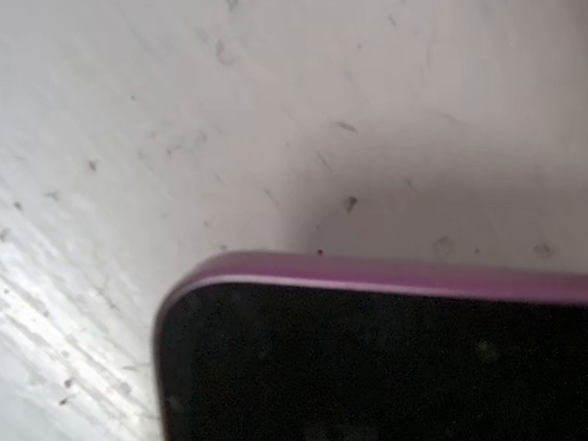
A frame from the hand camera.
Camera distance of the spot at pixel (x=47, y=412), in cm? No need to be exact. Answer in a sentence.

Along the camera's viewing axis, the spot at pixel (x=47, y=412) is 11cm out.

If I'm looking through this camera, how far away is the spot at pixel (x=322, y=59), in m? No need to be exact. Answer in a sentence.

Along the camera's viewing axis, the spot at pixel (x=322, y=59) is 0.09m out.

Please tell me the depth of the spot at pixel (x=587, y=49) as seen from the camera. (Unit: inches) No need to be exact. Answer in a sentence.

Along the camera's viewing axis, the spot at pixel (x=587, y=49) is 4in out.

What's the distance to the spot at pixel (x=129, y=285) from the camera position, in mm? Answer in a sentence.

The z-distance from the camera to the spot at pixel (x=129, y=285) is 103mm.

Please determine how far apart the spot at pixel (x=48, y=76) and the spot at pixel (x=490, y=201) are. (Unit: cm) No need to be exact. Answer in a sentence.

The actual distance between the spot at pixel (x=48, y=76) and the spot at pixel (x=490, y=201) is close to 8cm.

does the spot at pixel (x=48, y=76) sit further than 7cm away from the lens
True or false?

true

